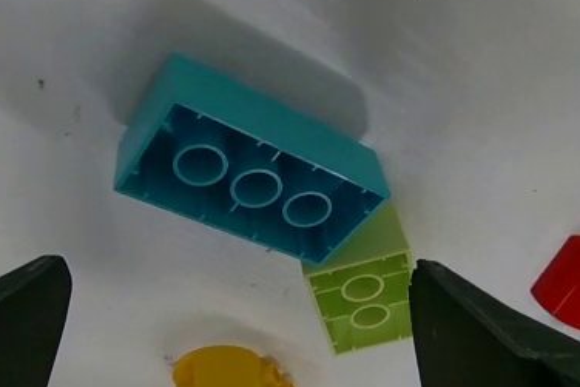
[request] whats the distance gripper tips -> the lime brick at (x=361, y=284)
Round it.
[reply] approx. 2 inches
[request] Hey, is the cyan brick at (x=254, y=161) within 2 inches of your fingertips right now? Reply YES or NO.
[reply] YES
